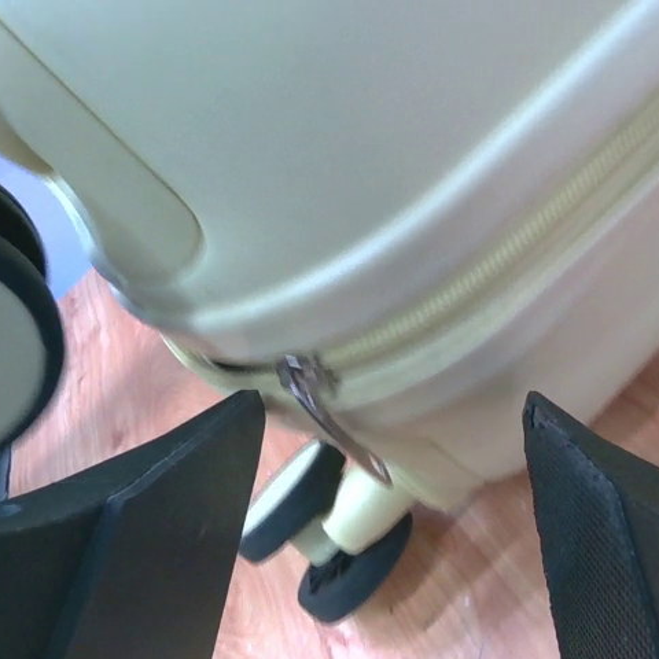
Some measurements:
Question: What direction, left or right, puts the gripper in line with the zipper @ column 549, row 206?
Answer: right

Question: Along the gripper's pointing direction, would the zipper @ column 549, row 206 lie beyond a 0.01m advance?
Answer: yes

